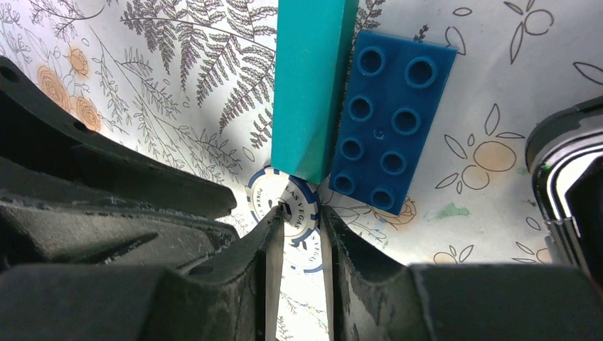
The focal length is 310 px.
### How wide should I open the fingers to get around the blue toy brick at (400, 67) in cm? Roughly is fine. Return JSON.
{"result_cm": 3}

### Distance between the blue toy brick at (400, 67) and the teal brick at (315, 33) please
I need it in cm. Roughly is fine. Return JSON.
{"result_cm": 3}

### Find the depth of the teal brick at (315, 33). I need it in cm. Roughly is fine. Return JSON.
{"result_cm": 10}

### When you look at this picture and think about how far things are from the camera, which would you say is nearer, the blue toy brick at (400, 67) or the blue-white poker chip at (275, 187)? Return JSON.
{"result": "blue toy brick"}

